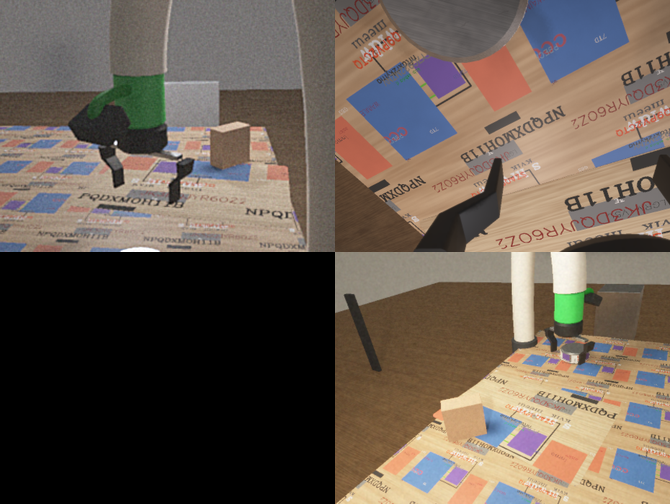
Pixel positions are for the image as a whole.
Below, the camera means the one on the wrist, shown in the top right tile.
The distance from the gripper fingertips to the can is what in millimetres? Answer in JSON.
Answer: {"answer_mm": 119}
